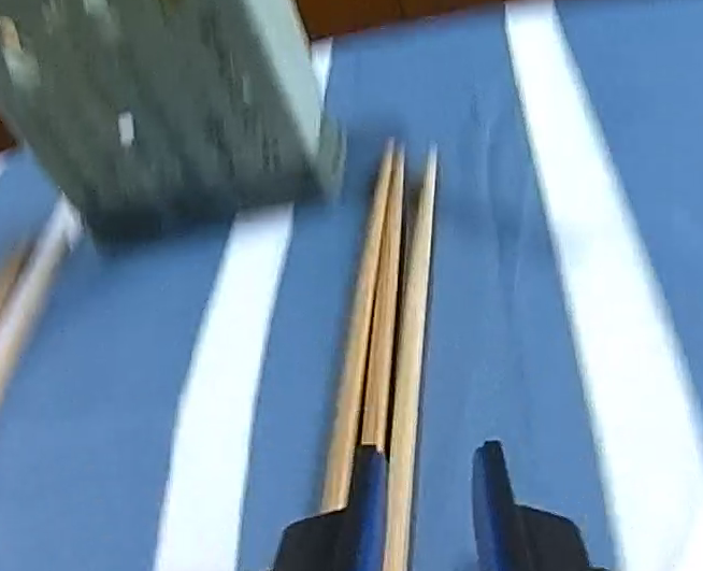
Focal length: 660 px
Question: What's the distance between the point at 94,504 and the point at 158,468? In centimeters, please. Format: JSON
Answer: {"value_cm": 2.7}

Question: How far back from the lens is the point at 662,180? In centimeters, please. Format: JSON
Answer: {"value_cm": 22.3}

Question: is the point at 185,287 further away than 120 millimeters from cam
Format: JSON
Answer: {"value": true}

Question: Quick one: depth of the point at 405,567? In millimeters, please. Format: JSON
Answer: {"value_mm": 155}

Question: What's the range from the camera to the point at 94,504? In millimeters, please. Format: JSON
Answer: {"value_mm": 201}

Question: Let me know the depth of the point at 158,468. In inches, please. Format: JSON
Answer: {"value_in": 8.0}

